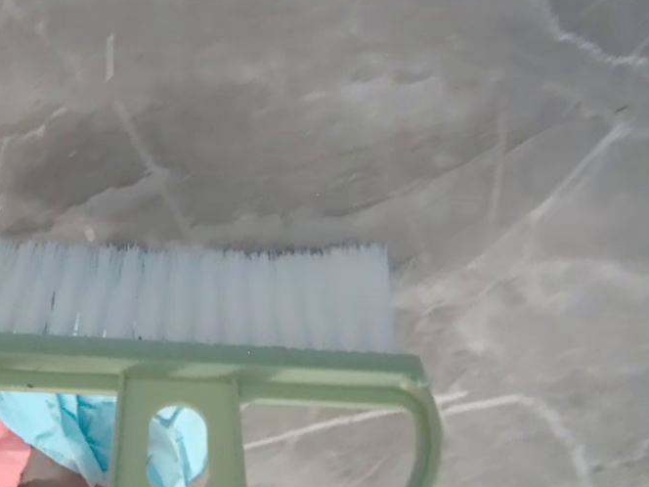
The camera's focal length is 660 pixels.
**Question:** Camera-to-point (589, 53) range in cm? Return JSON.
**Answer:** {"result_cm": 18.2}

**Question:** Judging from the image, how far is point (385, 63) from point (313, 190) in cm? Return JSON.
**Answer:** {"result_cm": 3.5}

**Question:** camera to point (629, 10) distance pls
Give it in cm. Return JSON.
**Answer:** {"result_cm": 18.2}

